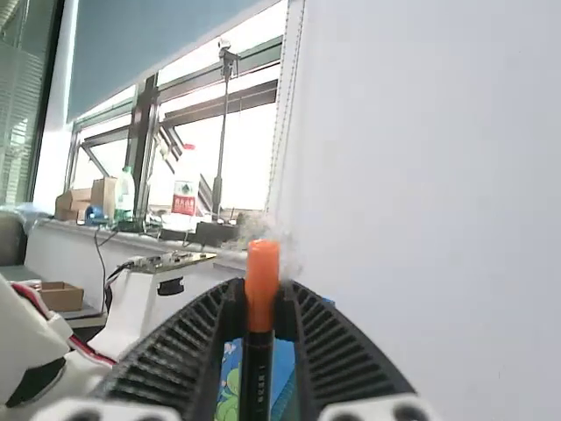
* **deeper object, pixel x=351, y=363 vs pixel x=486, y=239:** Pixel x=486, y=239
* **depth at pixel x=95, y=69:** 120.1cm
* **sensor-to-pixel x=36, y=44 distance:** 170.6cm
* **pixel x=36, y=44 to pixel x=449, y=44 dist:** 180.5cm
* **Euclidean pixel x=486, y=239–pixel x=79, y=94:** 127.2cm
